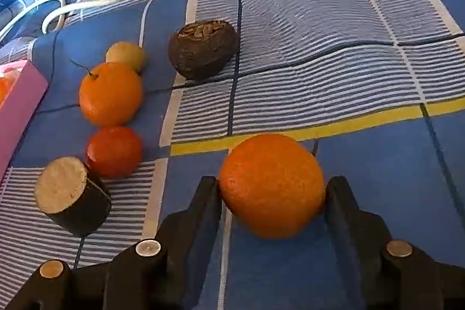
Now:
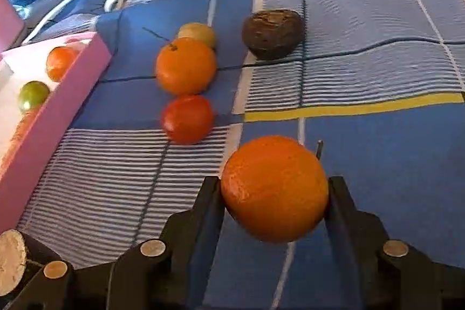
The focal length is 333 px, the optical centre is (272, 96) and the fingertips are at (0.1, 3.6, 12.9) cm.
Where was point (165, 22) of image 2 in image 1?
[99, 41]
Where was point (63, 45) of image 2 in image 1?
[0, 76]
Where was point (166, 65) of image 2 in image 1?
[88, 95]
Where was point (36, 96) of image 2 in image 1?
out of view
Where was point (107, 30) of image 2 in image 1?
[43, 55]
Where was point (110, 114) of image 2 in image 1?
[46, 149]
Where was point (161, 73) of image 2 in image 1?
[83, 104]
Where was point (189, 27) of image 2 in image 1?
[118, 47]
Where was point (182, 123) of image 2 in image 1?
[108, 158]
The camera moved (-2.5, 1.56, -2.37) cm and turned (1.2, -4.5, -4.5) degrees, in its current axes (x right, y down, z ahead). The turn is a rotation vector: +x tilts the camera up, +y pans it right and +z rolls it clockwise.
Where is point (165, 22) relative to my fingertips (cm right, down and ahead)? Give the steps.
In image 1: (99, 41)
Lens distortion: too large to triangulate
Depth by eye ~ 27.8 cm
Right of the camera ~ -9.5 cm
Down from the camera ~ -6.5 cm
Offset = (right, down, depth) - fingertips = (-9.5, -6.5, 27.8) - (0.1, 3.6, 12.9) = (-9.6, -10.1, 14.9) cm
Would the fingertips close on that exact spot? no
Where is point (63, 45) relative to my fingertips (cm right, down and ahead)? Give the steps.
In image 1: (0, 76)
Lens distortion: too large to triangulate
Depth by eye ~ 26.9 cm
Right of the camera ~ -19.8 cm
Down from the camera ~ -4.8 cm
Offset = (right, down, depth) - fingertips = (-19.8, -4.8, 26.9) - (0.1, 3.6, 12.9) = (-19.9, -8.4, 14.0) cm
Would the fingertips close on that exact spot? no
